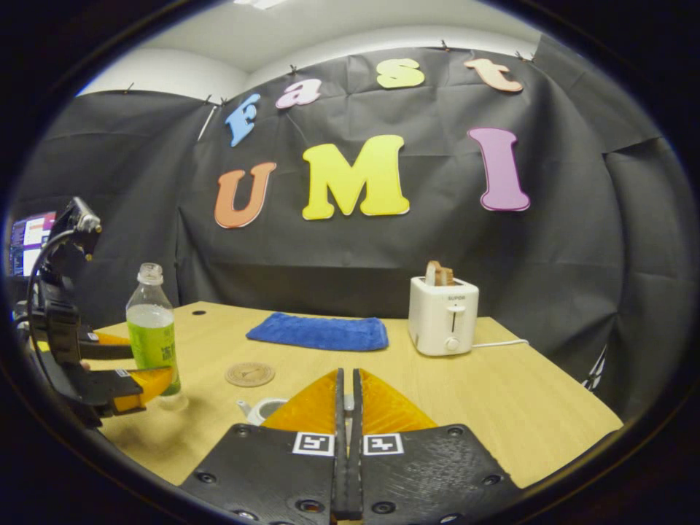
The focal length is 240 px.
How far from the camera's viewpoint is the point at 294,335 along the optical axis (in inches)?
21.22

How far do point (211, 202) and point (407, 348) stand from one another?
1038mm

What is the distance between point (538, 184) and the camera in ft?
1.545

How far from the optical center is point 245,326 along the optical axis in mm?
611

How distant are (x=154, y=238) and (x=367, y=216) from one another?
39.74 inches

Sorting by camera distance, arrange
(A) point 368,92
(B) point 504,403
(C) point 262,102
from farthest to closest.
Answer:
(C) point 262,102
(A) point 368,92
(B) point 504,403

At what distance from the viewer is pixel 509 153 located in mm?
491

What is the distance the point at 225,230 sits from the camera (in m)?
0.870

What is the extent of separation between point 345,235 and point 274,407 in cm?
59.0

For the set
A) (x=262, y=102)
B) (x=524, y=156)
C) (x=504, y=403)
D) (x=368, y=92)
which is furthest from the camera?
(x=262, y=102)

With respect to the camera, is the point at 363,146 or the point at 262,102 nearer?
the point at 363,146

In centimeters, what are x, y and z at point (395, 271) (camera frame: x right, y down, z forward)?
(13.2, 3.0, 66.3)

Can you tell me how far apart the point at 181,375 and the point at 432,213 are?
752mm

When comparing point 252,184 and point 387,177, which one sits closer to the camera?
point 387,177

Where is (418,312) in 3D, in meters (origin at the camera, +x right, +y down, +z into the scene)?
(0.150, 0.123, 0.480)

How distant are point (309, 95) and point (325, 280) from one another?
3.061 feet

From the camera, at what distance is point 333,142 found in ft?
2.423

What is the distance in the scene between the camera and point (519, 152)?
47.9 centimetres

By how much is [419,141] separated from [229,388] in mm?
866

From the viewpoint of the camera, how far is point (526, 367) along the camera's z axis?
304mm

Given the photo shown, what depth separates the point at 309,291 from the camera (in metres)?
0.752

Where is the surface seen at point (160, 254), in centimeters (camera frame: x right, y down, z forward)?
(-92.8, -5.1, 85.4)

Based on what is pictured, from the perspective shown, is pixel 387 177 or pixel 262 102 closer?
pixel 387 177
